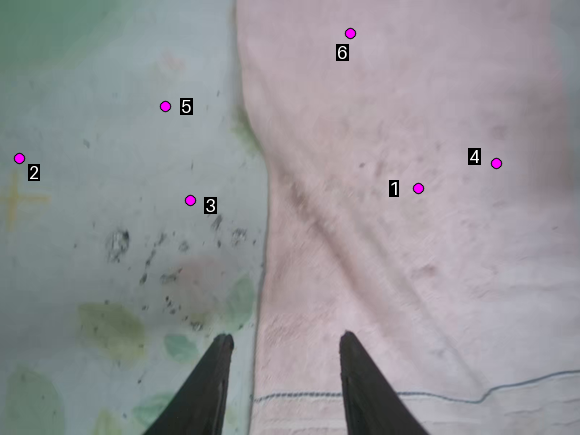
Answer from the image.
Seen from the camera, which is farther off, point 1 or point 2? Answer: point 1
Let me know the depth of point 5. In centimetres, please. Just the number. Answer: 15.7
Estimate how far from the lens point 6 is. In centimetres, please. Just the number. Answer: 19.2
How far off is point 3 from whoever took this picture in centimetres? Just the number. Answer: 15.6
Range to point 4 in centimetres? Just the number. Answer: 21.3
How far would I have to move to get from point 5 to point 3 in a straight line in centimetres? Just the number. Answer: 6.0
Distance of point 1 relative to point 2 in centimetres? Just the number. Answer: 26.3
